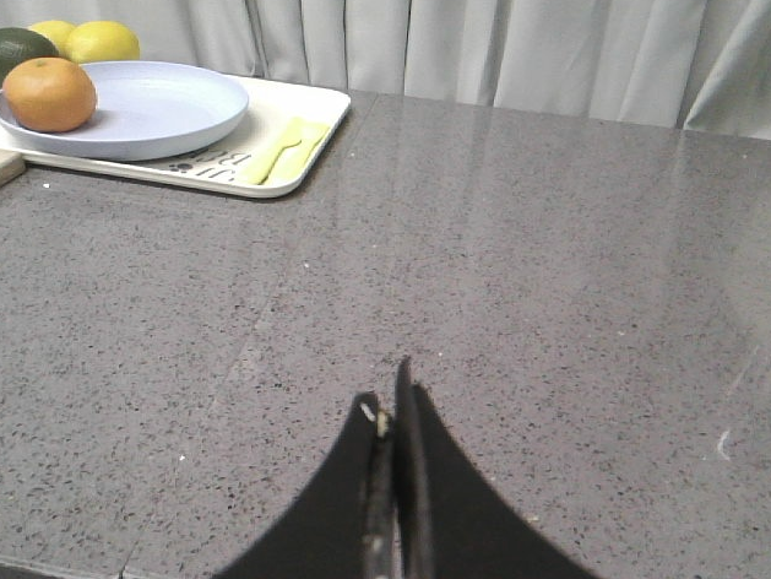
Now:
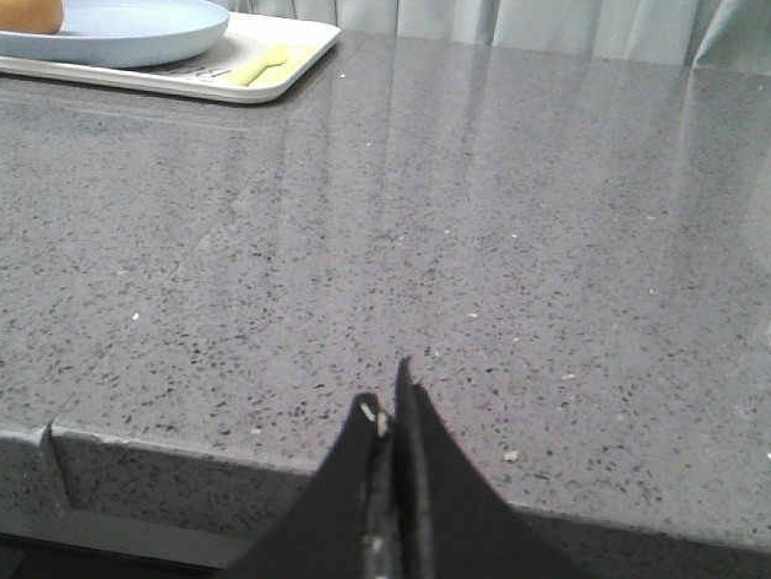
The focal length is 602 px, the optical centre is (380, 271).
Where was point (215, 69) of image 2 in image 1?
[236, 153]
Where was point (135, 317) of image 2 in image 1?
[181, 459]
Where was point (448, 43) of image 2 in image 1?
[451, 105]
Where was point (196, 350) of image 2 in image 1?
[231, 494]
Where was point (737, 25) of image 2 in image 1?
[727, 90]
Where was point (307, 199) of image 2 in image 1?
[319, 316]
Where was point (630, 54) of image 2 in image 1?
[624, 116]
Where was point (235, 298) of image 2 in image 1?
[261, 436]
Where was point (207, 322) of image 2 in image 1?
[239, 463]
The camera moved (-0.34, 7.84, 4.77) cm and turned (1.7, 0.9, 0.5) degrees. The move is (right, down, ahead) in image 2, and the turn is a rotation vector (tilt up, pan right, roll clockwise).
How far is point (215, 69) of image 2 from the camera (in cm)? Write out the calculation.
Match in image 1: (236, 153)
Lens distortion: small
With the camera's turn undone = (236, 153) rotated by (-1.7, -0.9, -0.5) degrees = (226, 172)
Disparity in y = 172 - 69 = 103 px
Pixels from centre = 172 - 271 = -99 px
Depth = (focal length * move down - pixels from centre * move ahead) / disparity = (602 * 7.84 - (-99) * 4.77) / 103 = (4719.68 - (-472.23)) / 103 = 5191.91 / 103 = 50.4 cm
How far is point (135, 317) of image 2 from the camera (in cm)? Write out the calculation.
Match in image 1: (181, 459)
Lens distortion: small
With the camera's turn undone = (181, 459) rotated by (-1.7, -0.9, -0.5) degrees = (170, 482)
Disparity in y = 482 - 317 = 165 px
Pixels from centre = 482 - 271 = 211 px
Depth = (focal length * move down - pixels from centre * move ahead) / disparity = (602 * 7.84 - 211 * 4.77) / 165 = (4719.68 - 1006.47) / 165 = 3713.21 / 165 = 22.5 cm
